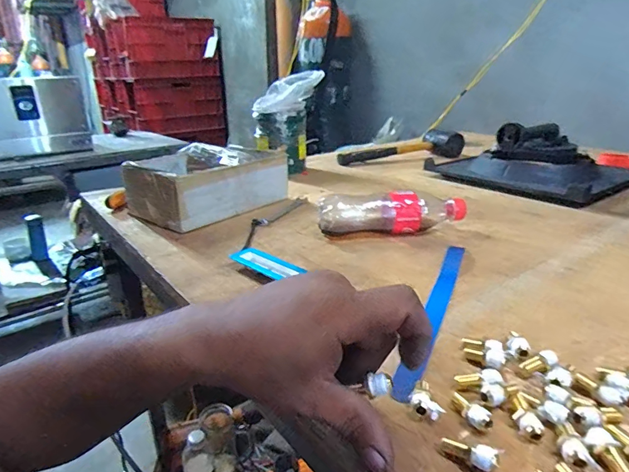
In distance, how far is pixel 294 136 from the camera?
0.864 metres

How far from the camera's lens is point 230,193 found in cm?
62.0

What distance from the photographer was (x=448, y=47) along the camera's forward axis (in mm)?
1501

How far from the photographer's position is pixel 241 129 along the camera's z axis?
2.257m

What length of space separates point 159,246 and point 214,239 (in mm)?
70

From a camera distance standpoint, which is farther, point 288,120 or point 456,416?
point 288,120

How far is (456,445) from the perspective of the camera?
0.237 meters

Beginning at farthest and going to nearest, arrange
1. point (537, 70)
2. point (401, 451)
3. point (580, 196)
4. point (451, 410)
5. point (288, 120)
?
point (537, 70), point (288, 120), point (580, 196), point (451, 410), point (401, 451)

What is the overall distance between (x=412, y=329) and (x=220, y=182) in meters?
0.435

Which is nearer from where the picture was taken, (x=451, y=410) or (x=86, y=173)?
(x=451, y=410)

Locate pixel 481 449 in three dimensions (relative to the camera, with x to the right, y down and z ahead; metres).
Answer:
(0.089, 0.114, 0.231)

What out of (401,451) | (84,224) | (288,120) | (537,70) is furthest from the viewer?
(84,224)

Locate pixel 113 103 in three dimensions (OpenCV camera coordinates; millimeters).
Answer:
(-1241, -822, 2543)

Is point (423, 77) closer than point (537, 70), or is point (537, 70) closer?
point (537, 70)

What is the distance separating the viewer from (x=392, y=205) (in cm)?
54.1

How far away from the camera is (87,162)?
1.476 m

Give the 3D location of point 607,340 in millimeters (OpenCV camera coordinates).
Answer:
(233, 83, 346)

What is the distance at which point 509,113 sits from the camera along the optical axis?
1.386 m

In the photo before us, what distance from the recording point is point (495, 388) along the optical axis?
0.276 meters

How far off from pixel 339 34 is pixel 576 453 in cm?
158.2

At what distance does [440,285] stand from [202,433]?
0.591 m

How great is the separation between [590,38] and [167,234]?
1258mm

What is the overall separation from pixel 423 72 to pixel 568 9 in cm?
49.2
